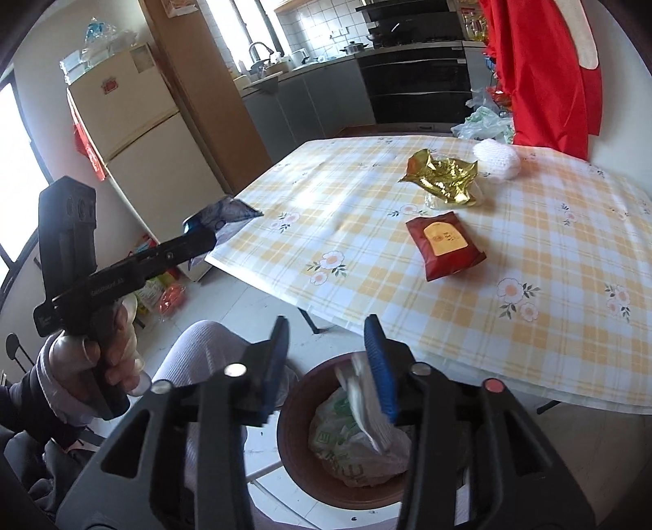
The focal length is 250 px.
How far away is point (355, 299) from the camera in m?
0.330

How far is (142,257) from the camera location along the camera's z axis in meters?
0.137

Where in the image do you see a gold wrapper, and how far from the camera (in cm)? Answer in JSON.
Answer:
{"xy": [444, 179], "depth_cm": 39.0}

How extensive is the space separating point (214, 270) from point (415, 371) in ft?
4.769

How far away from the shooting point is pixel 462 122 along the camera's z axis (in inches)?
62.76

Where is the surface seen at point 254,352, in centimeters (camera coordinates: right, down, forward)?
(-3.1, 3.9, 9.8)

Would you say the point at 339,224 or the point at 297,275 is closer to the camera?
the point at 297,275

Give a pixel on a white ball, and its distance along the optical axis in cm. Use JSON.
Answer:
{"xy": [497, 159], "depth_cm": 39.1}

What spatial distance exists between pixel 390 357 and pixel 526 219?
1.279 feet

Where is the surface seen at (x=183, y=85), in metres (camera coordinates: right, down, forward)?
(-0.719, -0.888, 0.877)

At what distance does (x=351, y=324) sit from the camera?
31.0cm

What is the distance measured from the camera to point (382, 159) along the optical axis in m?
0.585

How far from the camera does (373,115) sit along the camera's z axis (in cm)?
197.8

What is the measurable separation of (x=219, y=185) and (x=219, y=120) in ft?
1.253

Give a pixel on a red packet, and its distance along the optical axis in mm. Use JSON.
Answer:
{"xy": [446, 244], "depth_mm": 295}

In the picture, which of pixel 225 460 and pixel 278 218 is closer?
pixel 225 460

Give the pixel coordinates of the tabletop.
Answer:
(570, 326)

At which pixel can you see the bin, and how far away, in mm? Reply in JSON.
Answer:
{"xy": [297, 407], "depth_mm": 372}

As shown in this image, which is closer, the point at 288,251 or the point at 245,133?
the point at 288,251

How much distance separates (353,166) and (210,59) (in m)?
1.152

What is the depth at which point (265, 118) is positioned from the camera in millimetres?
1459

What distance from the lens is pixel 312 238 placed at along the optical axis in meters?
0.450
